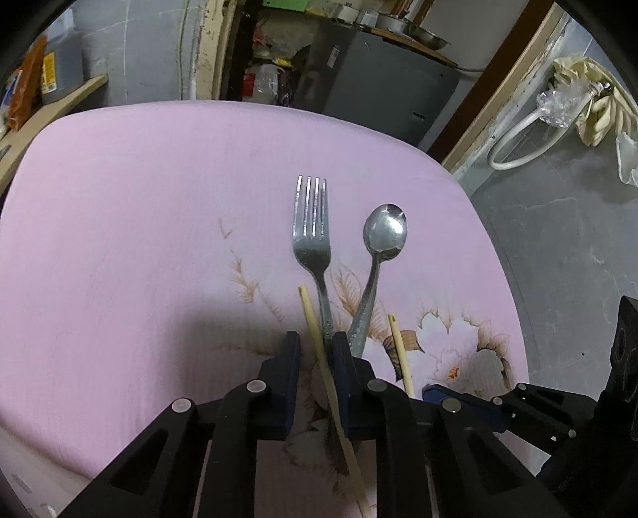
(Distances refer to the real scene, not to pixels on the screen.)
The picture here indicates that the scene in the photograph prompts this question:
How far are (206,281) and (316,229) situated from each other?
0.078 meters

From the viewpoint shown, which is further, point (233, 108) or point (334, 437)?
point (233, 108)

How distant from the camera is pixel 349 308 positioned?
0.144 metres

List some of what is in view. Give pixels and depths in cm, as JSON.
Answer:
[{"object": "pink flowered tablecloth", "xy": [139, 238], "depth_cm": 11.8}, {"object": "grey cabinet", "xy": [382, 80], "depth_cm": 63.9}, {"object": "steel fork", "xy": [311, 243], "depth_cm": 15.5}, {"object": "steel spoon", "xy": [384, 235], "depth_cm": 17.0}]

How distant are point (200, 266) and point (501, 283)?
265 mm

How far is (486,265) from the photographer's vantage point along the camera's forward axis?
0.202 metres

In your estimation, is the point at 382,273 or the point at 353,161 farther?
the point at 353,161

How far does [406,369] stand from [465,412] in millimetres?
71

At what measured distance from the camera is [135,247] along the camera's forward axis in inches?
4.53

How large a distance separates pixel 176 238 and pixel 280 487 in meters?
0.147

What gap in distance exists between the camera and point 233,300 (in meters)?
0.125

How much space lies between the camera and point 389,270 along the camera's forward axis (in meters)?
0.166

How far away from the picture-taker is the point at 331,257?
0.512ft

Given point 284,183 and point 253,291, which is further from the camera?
point 284,183

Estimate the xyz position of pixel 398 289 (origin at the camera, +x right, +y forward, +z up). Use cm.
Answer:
(5.7, 16.0, -0.8)

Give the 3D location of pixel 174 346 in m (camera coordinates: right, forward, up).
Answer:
(-0.069, 0.103, -0.034)

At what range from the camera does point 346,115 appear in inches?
30.80

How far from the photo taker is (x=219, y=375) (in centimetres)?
10.5
